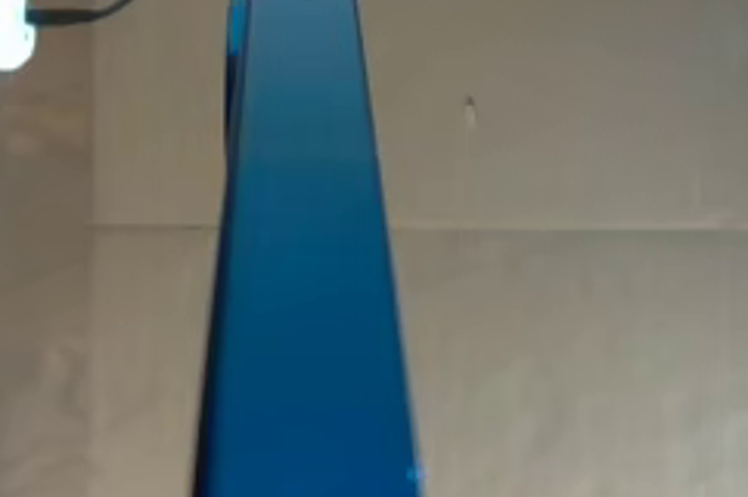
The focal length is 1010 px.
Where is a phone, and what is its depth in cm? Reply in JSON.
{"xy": [305, 324], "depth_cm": 7.2}
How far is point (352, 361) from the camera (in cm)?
6.9
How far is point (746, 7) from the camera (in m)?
0.895
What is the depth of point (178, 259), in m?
0.998
